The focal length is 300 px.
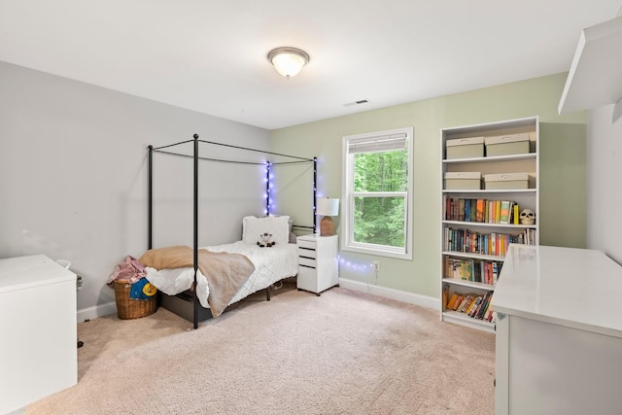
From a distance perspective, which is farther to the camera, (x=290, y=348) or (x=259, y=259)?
(x=259, y=259)

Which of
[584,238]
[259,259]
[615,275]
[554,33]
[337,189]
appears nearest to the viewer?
[615,275]

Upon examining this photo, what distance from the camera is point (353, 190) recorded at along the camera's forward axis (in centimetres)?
412

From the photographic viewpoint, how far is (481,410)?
1766 millimetres

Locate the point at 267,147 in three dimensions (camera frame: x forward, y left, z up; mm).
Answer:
(4949, 720, 1003)

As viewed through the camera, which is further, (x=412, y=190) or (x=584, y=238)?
(x=412, y=190)

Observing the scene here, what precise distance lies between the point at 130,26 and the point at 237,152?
8.23ft

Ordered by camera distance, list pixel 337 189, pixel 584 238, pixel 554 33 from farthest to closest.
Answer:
1. pixel 337 189
2. pixel 584 238
3. pixel 554 33

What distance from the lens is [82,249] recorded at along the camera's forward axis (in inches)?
117

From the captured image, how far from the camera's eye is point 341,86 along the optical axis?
3.00 m

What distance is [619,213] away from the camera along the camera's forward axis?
164 centimetres

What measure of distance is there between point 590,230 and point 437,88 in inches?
72.1

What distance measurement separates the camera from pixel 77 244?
2953 mm

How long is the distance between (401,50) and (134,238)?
10.9ft

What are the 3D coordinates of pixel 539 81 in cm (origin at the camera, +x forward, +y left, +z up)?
(275, -211, 117)

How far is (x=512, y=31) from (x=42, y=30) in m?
3.22

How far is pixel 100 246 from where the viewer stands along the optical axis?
3107mm

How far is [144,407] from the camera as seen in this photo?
1.79 m

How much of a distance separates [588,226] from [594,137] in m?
0.74

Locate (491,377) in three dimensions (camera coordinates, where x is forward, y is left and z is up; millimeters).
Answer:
(2062, -1250, -1180)

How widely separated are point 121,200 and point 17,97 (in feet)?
3.98

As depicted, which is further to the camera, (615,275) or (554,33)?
(554,33)

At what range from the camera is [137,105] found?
3.35m
